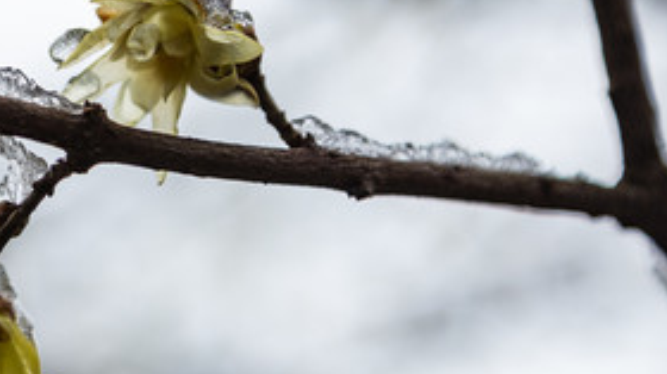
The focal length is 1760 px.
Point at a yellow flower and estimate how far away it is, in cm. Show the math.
Pixel: (160, 55)
Edges: (75, 48), (258, 55)
Span in pixels = sqrt((258 - 75)^2 + (55 - 48)^2) = 183 px
True span ≈ 2.3 cm
Depth = focal length * true span / span in pixels = 1760 * 2.3 / 183 = 22.1 cm
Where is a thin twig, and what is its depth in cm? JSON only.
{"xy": [15, 222], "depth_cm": 19.8}
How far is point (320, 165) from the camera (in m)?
0.189
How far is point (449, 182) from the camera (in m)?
0.191
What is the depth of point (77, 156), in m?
0.182
